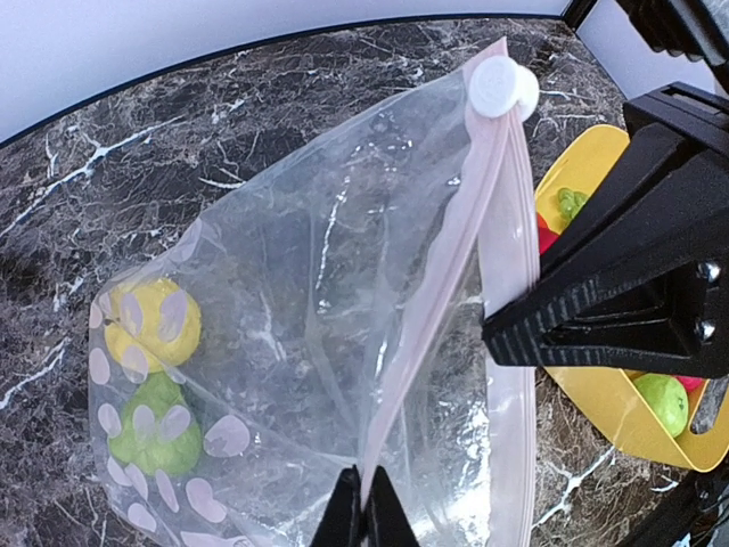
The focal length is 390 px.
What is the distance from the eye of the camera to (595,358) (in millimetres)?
96

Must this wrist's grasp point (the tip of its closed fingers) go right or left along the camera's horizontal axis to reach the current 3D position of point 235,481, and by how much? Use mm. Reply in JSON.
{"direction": "left", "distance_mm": 101}

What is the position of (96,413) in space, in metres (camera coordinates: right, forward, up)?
(-0.228, 0.279, -0.122)

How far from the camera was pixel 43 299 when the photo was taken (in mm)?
299

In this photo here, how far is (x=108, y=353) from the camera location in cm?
29.3

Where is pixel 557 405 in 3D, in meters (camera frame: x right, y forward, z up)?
(0.197, 0.332, -0.126)

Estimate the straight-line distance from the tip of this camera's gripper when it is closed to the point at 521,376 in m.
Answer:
0.055

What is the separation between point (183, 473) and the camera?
0.276 metres

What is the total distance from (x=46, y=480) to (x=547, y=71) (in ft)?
2.575

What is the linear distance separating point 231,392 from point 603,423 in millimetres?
340

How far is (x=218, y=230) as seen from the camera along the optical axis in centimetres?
34.4

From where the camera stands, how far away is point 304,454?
0.300 m

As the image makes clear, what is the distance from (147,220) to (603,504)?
54.6cm

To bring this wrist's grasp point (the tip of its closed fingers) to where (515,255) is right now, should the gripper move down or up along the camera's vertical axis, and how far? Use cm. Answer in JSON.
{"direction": "up", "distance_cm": 5.9}

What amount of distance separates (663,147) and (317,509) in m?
0.327

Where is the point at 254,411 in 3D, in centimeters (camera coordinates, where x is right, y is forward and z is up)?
(-8.3, 30.5, -11.4)

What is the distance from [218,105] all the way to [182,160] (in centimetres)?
7.7

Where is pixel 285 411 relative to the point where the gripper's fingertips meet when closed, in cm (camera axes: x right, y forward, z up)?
(-6.0, 21.8, -6.0)

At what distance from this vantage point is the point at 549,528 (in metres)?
0.294

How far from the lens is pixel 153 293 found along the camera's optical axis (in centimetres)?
31.4

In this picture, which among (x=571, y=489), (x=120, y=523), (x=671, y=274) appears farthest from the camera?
(x=571, y=489)

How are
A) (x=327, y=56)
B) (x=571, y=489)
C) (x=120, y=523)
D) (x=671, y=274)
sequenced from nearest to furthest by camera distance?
(x=671, y=274)
(x=120, y=523)
(x=571, y=489)
(x=327, y=56)

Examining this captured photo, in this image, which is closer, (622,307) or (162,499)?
(622,307)

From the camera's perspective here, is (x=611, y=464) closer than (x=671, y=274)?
No

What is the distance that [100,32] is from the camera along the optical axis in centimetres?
31.8

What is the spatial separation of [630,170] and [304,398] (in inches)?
11.48

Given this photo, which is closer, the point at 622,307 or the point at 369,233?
the point at 622,307
